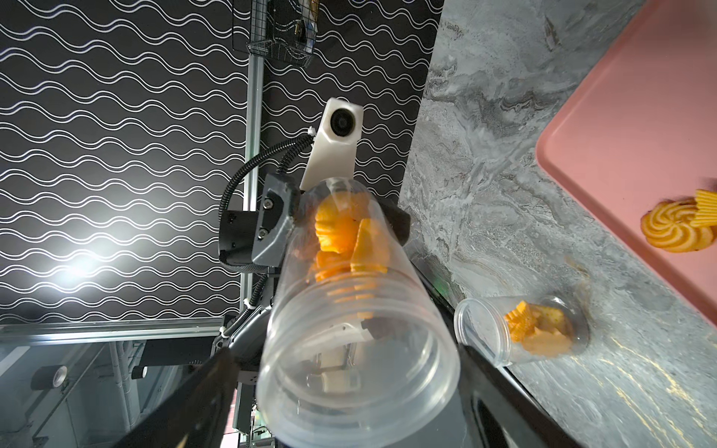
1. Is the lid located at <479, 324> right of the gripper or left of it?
right
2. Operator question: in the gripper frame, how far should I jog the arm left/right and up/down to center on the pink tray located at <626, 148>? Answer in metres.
right by 0.275 metres / up by 0.035 metres
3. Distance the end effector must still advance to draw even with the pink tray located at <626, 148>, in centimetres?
19.2 centimetres
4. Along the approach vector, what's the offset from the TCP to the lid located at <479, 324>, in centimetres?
12.8 centimetres
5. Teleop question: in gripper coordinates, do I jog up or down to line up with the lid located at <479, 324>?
down
